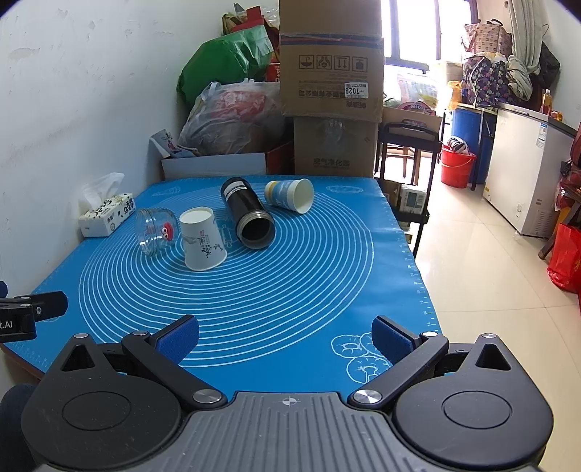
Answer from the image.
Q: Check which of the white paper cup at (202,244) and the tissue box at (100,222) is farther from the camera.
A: tissue box
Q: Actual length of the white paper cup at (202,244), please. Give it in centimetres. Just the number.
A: 9.4
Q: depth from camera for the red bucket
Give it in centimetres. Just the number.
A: 187.0
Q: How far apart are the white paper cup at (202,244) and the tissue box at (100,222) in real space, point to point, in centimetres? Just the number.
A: 30.5
